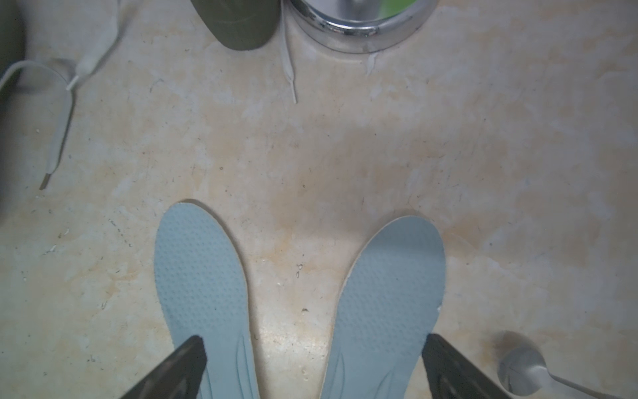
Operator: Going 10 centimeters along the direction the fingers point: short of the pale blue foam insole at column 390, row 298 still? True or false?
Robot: false
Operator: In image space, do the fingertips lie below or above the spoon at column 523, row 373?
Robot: above
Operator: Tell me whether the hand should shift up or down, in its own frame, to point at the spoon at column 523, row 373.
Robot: down
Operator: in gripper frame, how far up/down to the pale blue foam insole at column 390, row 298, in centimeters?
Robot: 6.3 centimeters down
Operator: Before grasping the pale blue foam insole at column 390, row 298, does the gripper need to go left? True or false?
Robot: false
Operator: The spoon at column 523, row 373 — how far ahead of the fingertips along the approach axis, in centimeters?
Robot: around 4.1 centimeters
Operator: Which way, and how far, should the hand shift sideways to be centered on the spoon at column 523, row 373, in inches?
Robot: 6.3 inches right
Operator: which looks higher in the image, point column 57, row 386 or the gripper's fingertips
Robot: the gripper's fingertips
